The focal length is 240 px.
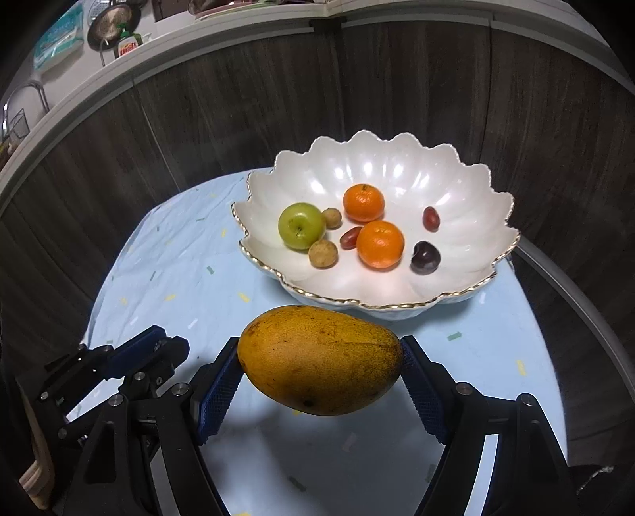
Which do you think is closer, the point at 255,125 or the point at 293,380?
the point at 293,380

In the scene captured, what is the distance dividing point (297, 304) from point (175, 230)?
0.253m

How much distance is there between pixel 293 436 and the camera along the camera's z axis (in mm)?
152

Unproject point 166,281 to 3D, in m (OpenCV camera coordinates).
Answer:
(-0.199, 0.010, 0.269)

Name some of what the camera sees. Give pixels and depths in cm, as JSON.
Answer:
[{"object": "dark plum", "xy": [424, 258], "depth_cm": 20.7}, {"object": "yellow-orange mango", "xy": [320, 359], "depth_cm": 9.0}]

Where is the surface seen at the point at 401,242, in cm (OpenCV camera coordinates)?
(7.1, -2.8, 21.1)

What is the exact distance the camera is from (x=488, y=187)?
0.214 m

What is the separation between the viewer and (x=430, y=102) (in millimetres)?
314

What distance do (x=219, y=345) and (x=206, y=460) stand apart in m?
0.110

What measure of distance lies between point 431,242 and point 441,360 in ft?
0.420

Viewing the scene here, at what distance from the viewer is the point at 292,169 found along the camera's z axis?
0.984ft

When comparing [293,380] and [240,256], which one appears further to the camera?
[240,256]

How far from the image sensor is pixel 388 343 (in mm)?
102

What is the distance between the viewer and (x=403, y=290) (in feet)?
0.684

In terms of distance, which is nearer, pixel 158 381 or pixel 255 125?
pixel 158 381

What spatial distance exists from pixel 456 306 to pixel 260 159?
0.514 m

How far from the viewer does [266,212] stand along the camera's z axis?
26.1 centimetres

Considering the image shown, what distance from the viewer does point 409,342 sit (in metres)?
0.105
